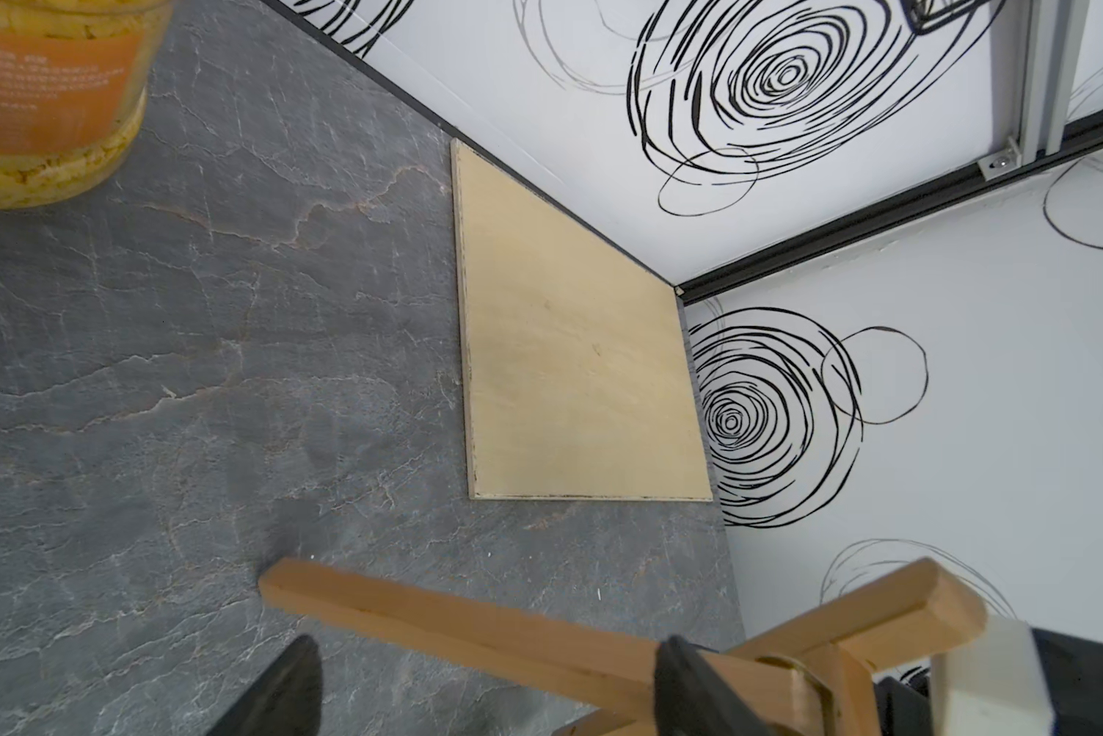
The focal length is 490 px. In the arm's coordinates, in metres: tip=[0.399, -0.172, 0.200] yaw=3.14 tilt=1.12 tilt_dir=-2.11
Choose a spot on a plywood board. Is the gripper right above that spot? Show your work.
Plywood board: pixel (577, 380)
Going straight down, the gripper lands at: (177, 626)
Offset right in the picture ≈ 0.312 m
Offset up in the picture ≈ 0.198 m
Picture right, in the arm's axes = (cos(yaw), sin(yaw)) = (cos(3.14), sin(3.14)) = (-1.000, 0.002)
Picture up, in the arm's axes = (-sin(yaw), cos(yaw)) = (-0.002, -1.000)
Move = offset right * picture right + offset up * picture up = 0.312 * (-1.000, 0.002) + 0.198 * (-0.002, -1.000) = (-0.312, -0.197) m
New position = tip + move = (0.399, -0.172) + (-0.312, -0.197) = (0.087, -0.369) m
Length of the move = sqrt((-0.312)^2 + (-0.197)^2) = 0.369 m
Lined up (within 0.02 m)? 0.369 >= 0.02, so no
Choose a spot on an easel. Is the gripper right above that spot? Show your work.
Easel: pixel (801, 671)
Going straight down, the gripper lands at: (177, 626)
Offset right in the picture ≈ 0.106 m
Offset up in the picture ≈ -0.010 m
Picture right, in the arm's axes = (cos(yaw), sin(yaw)) = (cos(3.14), sin(3.14)) = (-1.000, 0.002)
Picture up, in the arm's axes = (-sin(yaw), cos(yaw)) = (-0.002, -1.000)
Move = offset right * picture right + offset up * picture up = 0.106 * (-1.000, 0.002) + (-0.010) * (-0.002, -1.000) = (-0.106, 0.010) m
New position = tip + move = (0.399, -0.172) + (-0.106, 0.010) = (0.293, -0.162) m
Length of the move = sqrt((-0.106)^2 + 0.010^2) = 0.106 m
Lined up (within 0.02 m)? 0.106 >= 0.02, so no
